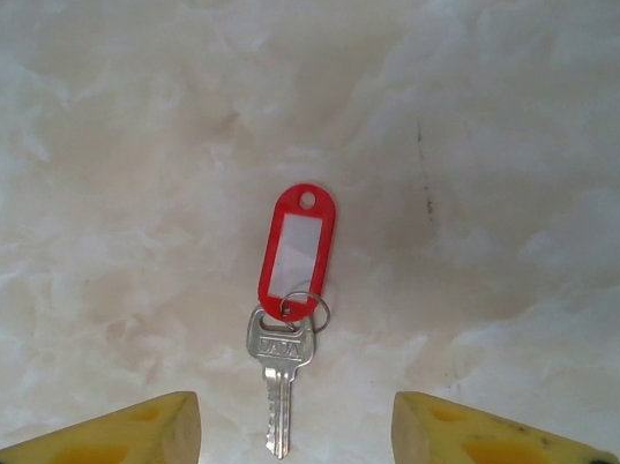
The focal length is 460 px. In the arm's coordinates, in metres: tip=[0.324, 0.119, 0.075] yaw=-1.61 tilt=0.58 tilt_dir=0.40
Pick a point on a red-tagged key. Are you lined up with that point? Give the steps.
Red-tagged key: at (281, 360)
Where the gripper would land: (346, 357)
Error right in the picture ~ -0.023 m
Error up in the picture ~ -0.002 m
Picture right, in the arm's axes = (cos(yaw), sin(yaw)) = (cos(-1.61), sin(-1.61)) = (-0.039, -0.999)
Picture up, in the arm's axes = (-sin(yaw), cos(yaw)) = (0.999, -0.039)
Move = error right * picture right + error up * picture up = -0.023 * (-0.039, -0.999) + (-0.002) * (0.999, -0.039) = (-0.001, 0.023) m
Goal = tip + move = (0.324, 0.119) + (-0.001, 0.023) = (0.323, 0.142) m
Distance to move = sqrt((-0.001)**2 + 0.023**2) = 0.023 m
Lined up (within 0.02 m)? 0.023 >= 0.02, so no
